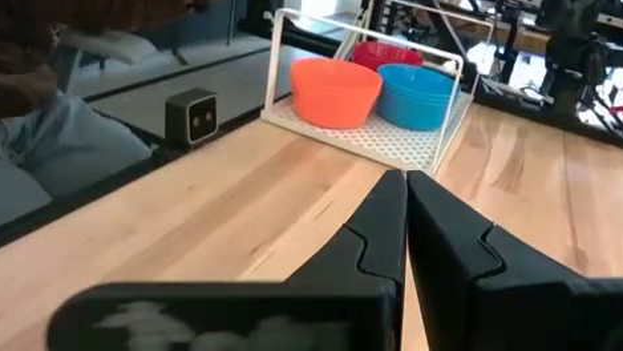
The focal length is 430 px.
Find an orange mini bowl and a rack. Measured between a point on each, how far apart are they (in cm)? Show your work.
Orange mini bowl: at (336, 91), depth ~ 52.5 cm
Rack: at (407, 149), depth ~ 53.2 cm
Offset in the image plane ~ 11.1 cm
Depth offset = 53.2 - 52.5 = 0.7 cm
Total distance = sqrt(offset in the image plane**2 + depth offset**2) = sqrt(11.1**2 + 0.7**2) = 11.1 cm
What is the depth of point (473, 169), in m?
0.522
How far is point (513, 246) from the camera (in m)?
0.069
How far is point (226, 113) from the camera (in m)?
0.518
